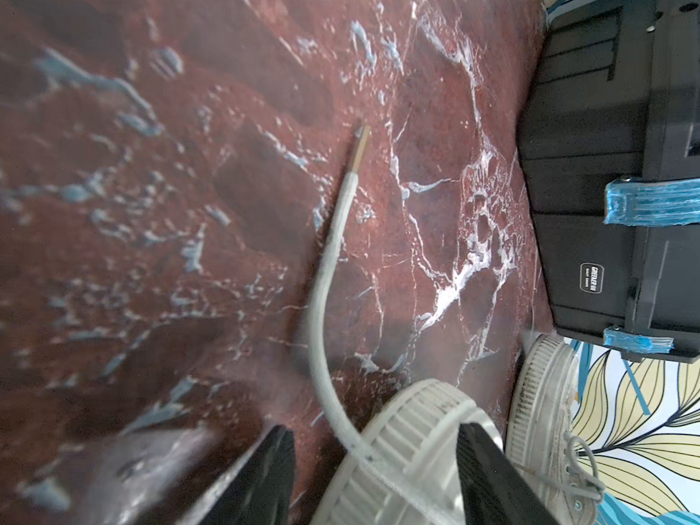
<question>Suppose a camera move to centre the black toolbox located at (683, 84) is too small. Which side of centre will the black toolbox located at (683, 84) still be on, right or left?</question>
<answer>Right.</answer>
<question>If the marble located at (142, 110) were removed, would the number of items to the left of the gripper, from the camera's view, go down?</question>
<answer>Yes.</answer>
